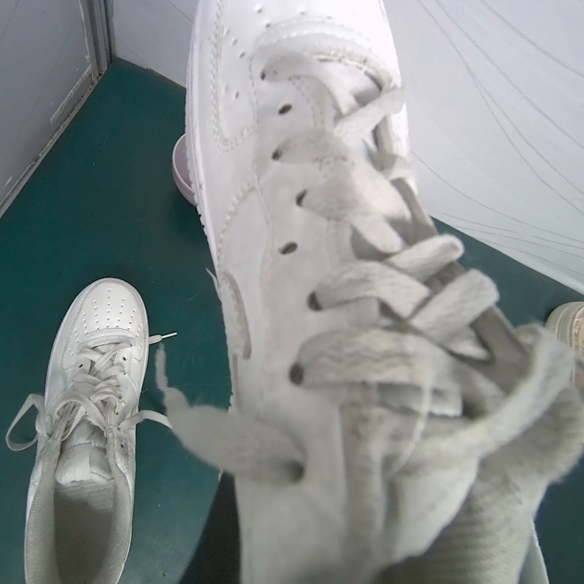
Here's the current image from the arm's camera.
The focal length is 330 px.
The shoe located at (82, 485) lies to the gripper's left.
Aligning the fingers with the shoe located at (82, 485), as seen in the wrist camera, takes a vertical move of 15 cm down.
The forward distance from the fingertips along the approach axis to the shoe located at (82, 485) is 10 cm.
